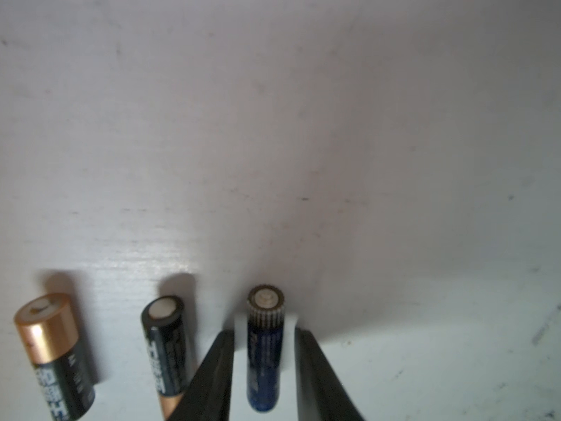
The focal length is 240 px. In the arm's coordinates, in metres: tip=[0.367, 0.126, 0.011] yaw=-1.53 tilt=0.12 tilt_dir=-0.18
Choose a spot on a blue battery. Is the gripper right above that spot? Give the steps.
Blue battery: at (263, 364)
Spot straight below the gripper: (261, 343)
Error right in the image ≈ 0.000 m
Error up in the image ≈ 0.006 m (measured in the arm's xy plane; from this camera angle, the point appears below the landing spot)
Image right, in the arm's axes = (cos(yaw), sin(yaw)) = (cos(-1.53), sin(-1.53)) = (0.041, -0.999)
Image up, in the arm's axes = (-sin(yaw), cos(yaw)) = (0.999, 0.041)
Move = error right × image right + error up × image up = 0.000 × (0.041, -0.999) + 0.006 × (0.999, 0.041) = (0.006, 0.000) m
Target = tip + move = (0.367, 0.126) + (0.006, 0.000) = (0.373, 0.126) m
Distance to move = √(0.006² + 0.000²) = 0.006 m
Lined up (within 0.02 m)? 0.006 < 0.02, so yes
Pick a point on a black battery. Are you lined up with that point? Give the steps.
Black battery: at (167, 346)
Spot straight below the gripper: (261, 343)
Error right in the image ≈ -0.031 m
Error up in the image ≈ 0.014 m
Image right, in the arm's axes = (cos(yaw), sin(yaw)) = (cos(-1.53), sin(-1.53)) = (0.041, -0.999)
Image up, in the arm's axes = (-sin(yaw), cos(yaw)) = (0.999, 0.041)
Move = error right × image right + error up × image up = -0.031 × (0.041, -0.999) + 0.014 × (0.999, 0.041) = (0.013, 0.032) m
Target = tip + move = (0.367, 0.126) + (0.013, 0.032) = (0.380, 0.158) m
Distance to move = √(0.013² + 0.032²) = 0.035 m
Lined up (within 0.02 m)? 0.035 ≥ 0.02, so no
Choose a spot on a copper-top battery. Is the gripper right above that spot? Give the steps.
Copper-top battery: at (52, 349)
Spot straight below the gripper: (261, 343)
Error right in the image ≈ -0.070 m
Error up in the image ≈ 0.013 m (measured in the arm's xy plane; from this camera angle, the point appears below the landing spot)
Image right, in the arm's axes = (cos(yaw), sin(yaw)) = (cos(-1.53), sin(-1.53)) = (0.041, -0.999)
Image up, in the arm's axes = (-sin(yaw), cos(yaw)) = (0.999, 0.041)
Move = error right × image right + error up × image up = -0.070 × (0.041, -0.999) + 0.013 × (0.999, 0.041) = (0.010, 0.070) m
Target = tip + move = (0.367, 0.126) + (0.010, 0.070) = (0.377, 0.196) m
Distance to move = √(0.010² + 0.070²) = 0.071 m
Lined up (within 0.02 m)? 0.071 ≥ 0.02, so no
